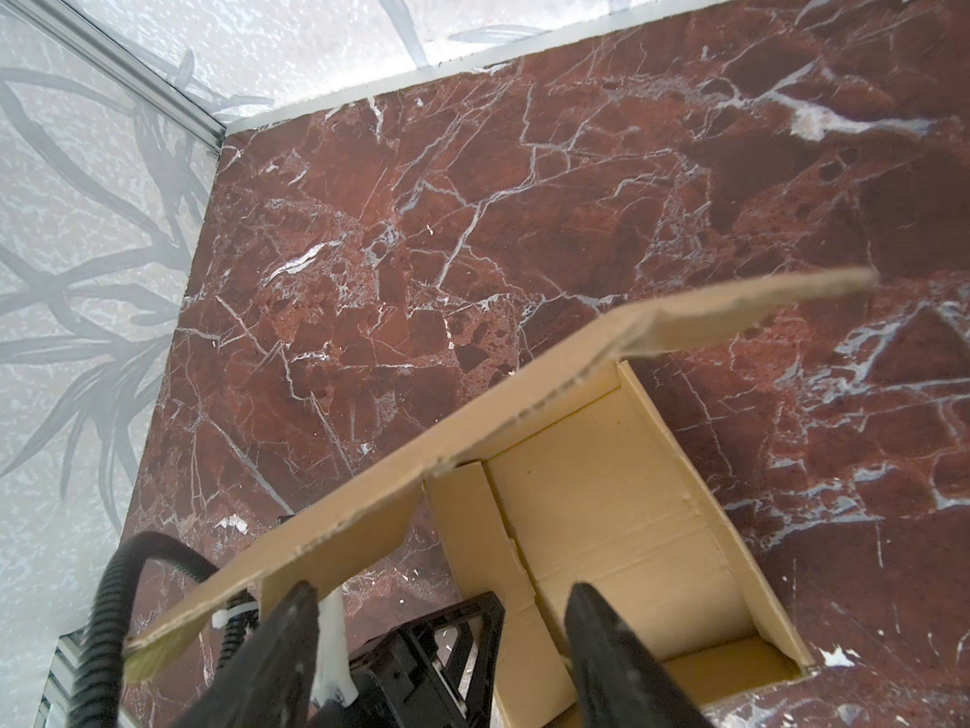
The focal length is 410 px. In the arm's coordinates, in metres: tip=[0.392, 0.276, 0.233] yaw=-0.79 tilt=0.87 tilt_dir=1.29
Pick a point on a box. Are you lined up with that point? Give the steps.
Box: at (558, 478)
Spot straight below the gripper: (595, 524)
Error right in the picture ≈ -0.021 m
Error up in the picture ≈ 0.028 m
Picture right, in the arm's axes = (cos(yaw), sin(yaw)) = (cos(-0.79), sin(-0.79)) = (0.704, -0.710)
Picture up, in the arm's axes = (-sin(yaw), cos(yaw)) = (0.710, 0.704)
Move = error right * picture right + error up * picture up = -0.021 * (0.704, -0.710) + 0.028 * (0.710, 0.704) = (0.005, 0.035) m
New position = tip + move = (0.392, 0.276) + (0.005, 0.035) = (0.397, 0.311) m
Distance to move = sqrt(0.005^2 + 0.035^2) = 0.035 m
Lined up (within 0.02 m)? 0.035 >= 0.02, so no
